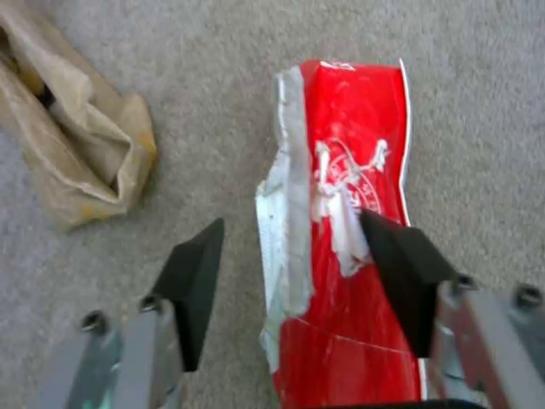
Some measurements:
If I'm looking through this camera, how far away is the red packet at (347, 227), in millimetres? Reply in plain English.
In camera coordinates, the red packet at (347, 227) has a depth of 122 millimetres.
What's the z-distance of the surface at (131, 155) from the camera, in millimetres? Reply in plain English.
Along the camera's viewing axis, the surface at (131, 155) is 135 millimetres out.
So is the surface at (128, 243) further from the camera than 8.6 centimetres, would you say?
yes
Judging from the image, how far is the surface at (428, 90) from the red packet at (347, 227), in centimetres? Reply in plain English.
A string stretched from the surface at (428, 90) to the red packet at (347, 227) would measure 10.5 centimetres.
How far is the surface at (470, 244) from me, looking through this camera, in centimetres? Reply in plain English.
The surface at (470, 244) sits 15.2 centimetres from the camera.
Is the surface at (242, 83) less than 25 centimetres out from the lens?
yes
